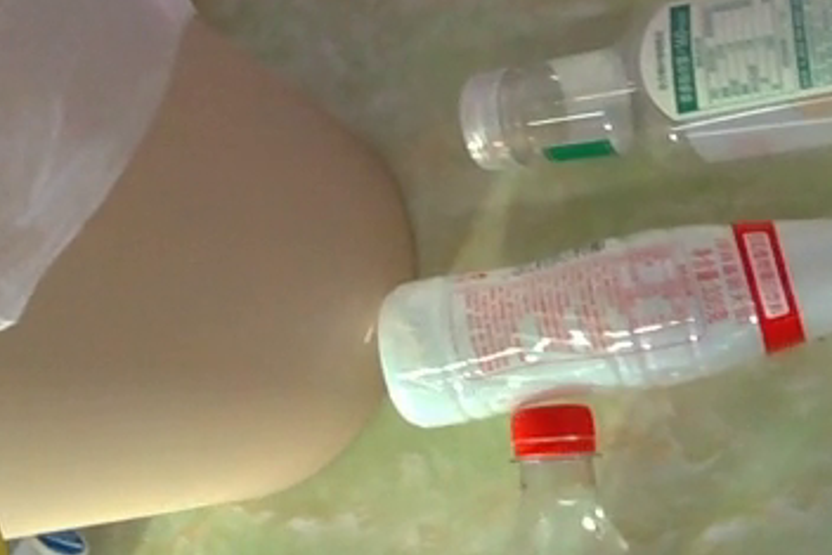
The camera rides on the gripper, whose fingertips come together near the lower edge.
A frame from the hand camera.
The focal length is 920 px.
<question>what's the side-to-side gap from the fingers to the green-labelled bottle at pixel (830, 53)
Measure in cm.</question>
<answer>Right: 13.0 cm.</answer>
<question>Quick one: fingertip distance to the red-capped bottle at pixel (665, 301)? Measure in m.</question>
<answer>Around 0.227 m.</answer>
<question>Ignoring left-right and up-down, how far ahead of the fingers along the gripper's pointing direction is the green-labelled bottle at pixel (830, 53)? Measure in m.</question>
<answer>Around 0.211 m.</answer>
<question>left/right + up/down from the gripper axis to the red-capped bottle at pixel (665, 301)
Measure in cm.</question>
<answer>Right: 8.2 cm and down: 9.1 cm.</answer>
